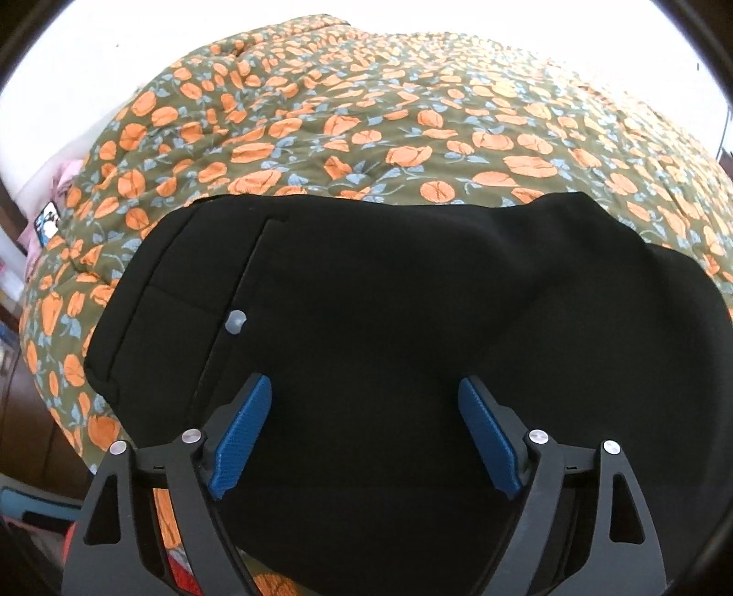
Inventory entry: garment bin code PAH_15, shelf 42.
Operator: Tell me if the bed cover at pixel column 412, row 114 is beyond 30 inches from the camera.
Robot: No.
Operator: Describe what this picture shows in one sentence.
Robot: A gripper with two blue-padded fingers is positioned over a piece of black fabric lying on a cloth patterned with orange and blue-grey shapes on an olive green background.
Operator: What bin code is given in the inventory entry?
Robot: PAH_15
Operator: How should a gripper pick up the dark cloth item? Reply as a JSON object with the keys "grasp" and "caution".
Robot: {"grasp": "pinch a fold or an edge of the cloth between the fingers and lift slowly", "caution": "avoid also gripping the patterned cloth underneath"}
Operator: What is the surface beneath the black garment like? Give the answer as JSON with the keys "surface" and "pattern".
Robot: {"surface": "soft, rumpled cloth", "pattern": "orange shapes with blue-grey leaves on olive green"}
